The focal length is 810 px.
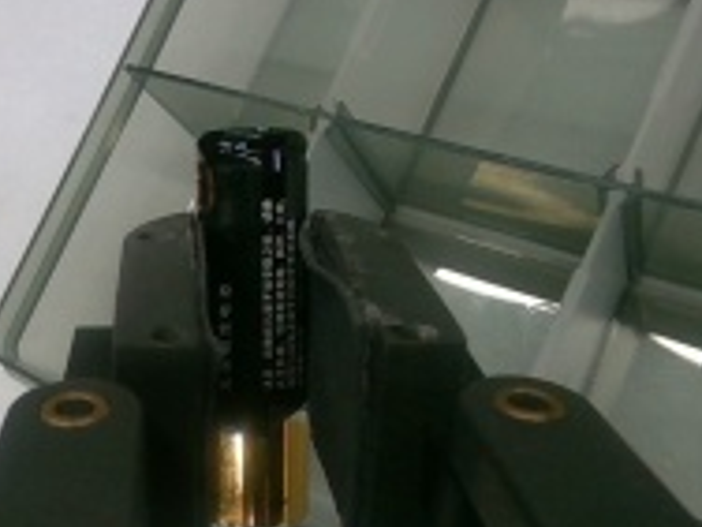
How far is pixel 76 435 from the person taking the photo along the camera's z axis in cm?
6.6

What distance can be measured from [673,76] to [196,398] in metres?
0.09

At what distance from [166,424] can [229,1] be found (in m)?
0.12

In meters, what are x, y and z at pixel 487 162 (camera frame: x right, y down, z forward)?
(0.020, -0.015, 0.132)

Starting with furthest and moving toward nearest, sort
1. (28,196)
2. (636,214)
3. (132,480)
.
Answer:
(28,196), (636,214), (132,480)

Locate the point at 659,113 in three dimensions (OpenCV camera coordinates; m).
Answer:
(0.043, -0.021, 0.126)

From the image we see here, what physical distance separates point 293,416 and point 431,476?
2.4cm

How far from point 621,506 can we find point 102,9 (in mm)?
206

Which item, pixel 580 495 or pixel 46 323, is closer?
pixel 580 495

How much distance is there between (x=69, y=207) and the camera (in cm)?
15.6

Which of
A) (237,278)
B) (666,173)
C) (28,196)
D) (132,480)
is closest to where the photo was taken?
(132,480)

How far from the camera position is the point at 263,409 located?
0.326 ft

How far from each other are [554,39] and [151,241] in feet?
0.37

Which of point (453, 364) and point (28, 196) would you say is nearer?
point (453, 364)

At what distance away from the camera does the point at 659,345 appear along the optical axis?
15.6cm

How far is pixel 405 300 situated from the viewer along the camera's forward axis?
8.5 centimetres

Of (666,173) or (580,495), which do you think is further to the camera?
(666,173)

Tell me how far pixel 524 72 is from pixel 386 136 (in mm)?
54

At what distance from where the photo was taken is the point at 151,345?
7.4 cm

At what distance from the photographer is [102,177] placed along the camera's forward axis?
0.16 meters

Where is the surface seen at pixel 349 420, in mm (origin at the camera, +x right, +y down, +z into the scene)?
(0, 16, 84)

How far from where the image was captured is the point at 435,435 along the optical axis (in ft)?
0.26

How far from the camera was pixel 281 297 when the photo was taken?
0.10 metres
